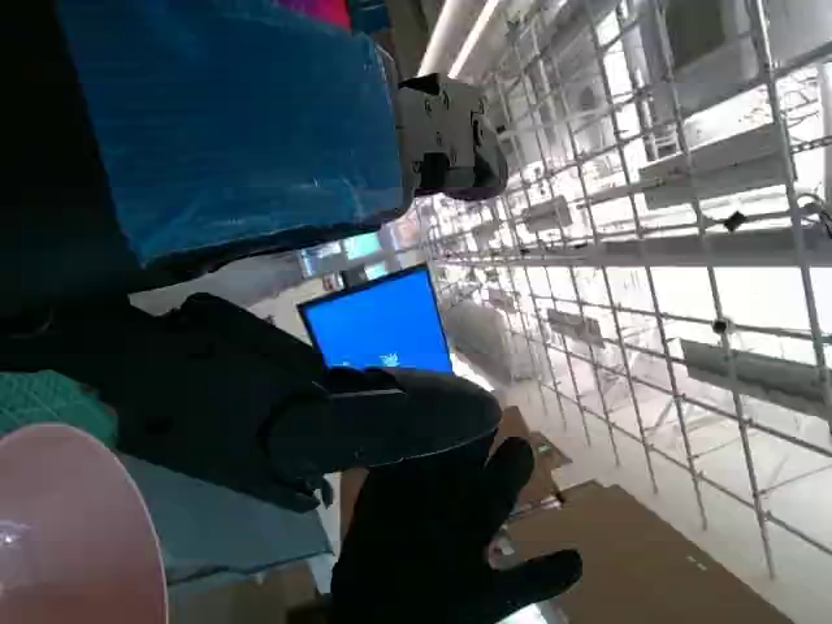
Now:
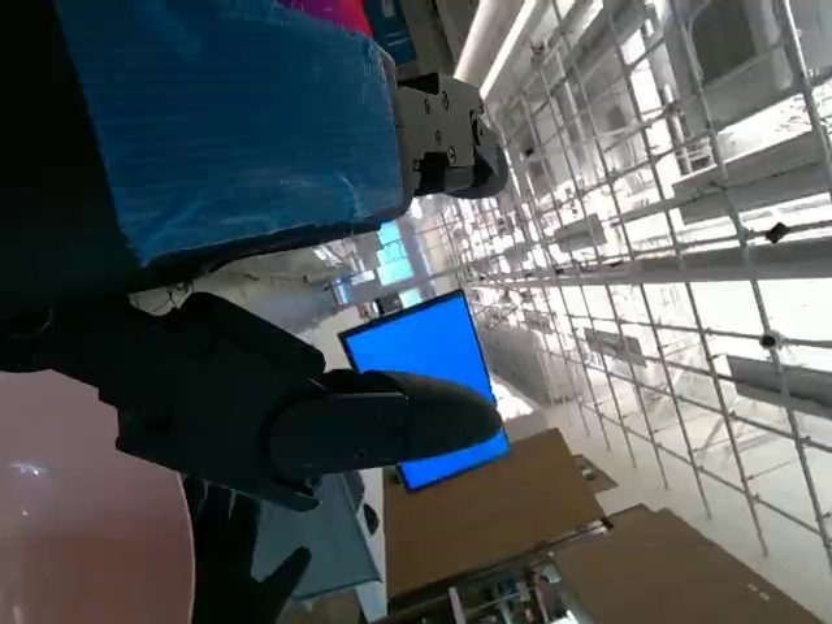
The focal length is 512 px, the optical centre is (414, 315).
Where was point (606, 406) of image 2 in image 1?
[565, 385]
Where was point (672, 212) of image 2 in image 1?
[637, 197]
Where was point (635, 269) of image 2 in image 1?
[598, 252]
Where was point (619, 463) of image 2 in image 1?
[574, 441]
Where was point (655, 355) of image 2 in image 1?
[614, 337]
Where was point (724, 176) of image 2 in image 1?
[688, 163]
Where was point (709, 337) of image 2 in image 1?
[665, 321]
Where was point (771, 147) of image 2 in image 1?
[733, 137]
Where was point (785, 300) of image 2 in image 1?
[739, 288]
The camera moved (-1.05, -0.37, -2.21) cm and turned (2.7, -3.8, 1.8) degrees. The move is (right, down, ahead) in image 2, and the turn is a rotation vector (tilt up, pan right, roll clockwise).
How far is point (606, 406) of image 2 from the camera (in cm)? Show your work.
Same point in image 1: (565, 385)
Lens distortion: small
Without the rotation = (565, 385) rotated by (-2.7, 3.8, -1.8) degrees = (607, 406)
Parallax in x = 607 − 606 = 1 px, too small to triangulate
Estimated depth ≈ 511.2 cm
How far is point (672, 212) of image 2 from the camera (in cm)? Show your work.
Same point in image 1: (637, 197)
Lens distortion: small
Without the rotation = (637, 197) rotated by (-2.7, 3.8, -1.8) degrees = (673, 211)
Parallax in x = 673 − 672 = 1 px, too small to triangulate
Estimated depth ≈ 343.4 cm
